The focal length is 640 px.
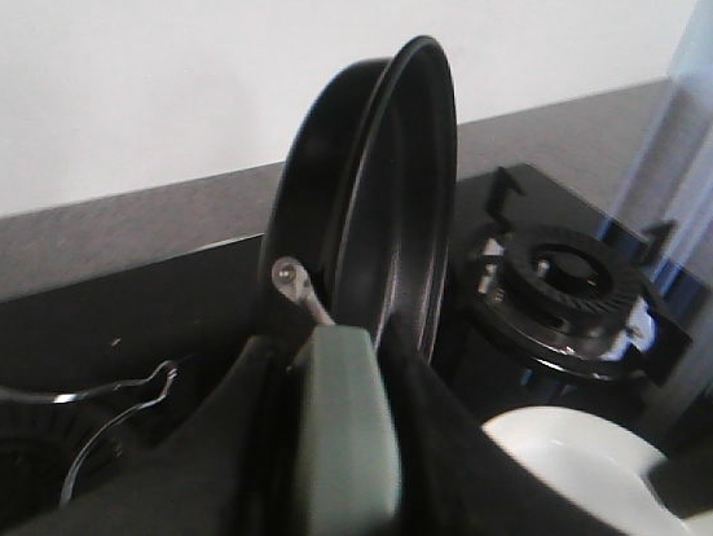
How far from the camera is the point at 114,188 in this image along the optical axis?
0.539m

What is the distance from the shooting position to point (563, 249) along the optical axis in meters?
0.557

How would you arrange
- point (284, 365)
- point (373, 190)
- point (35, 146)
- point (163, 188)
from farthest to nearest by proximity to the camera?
1. point (163, 188)
2. point (35, 146)
3. point (373, 190)
4. point (284, 365)

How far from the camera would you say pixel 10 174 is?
1.568 feet

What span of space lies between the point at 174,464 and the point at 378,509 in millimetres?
23

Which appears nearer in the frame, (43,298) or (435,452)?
(435,452)

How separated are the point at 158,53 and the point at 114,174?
4.26 inches

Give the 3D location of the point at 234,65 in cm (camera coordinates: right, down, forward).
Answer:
(-10.4, -17.4, 54.0)

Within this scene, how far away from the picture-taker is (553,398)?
466mm

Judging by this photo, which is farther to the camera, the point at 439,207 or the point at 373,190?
the point at 439,207

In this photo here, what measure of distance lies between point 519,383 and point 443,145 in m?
0.255

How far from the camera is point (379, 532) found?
0.239 ft

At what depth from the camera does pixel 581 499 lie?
36.9 centimetres

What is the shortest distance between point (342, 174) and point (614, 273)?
445mm

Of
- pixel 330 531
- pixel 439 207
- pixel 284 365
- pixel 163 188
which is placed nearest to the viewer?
pixel 330 531

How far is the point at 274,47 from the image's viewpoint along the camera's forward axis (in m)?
0.554

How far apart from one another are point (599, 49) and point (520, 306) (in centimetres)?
53.5

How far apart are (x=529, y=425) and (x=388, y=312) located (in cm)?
15.6

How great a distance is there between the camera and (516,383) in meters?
0.471

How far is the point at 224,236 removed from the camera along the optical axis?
1.808 feet

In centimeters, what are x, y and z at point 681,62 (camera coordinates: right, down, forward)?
(52.8, -33.4, 105.1)

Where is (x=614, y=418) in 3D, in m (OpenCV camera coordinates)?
(0.181, 0.106, 0.462)

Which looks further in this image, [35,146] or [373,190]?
[35,146]
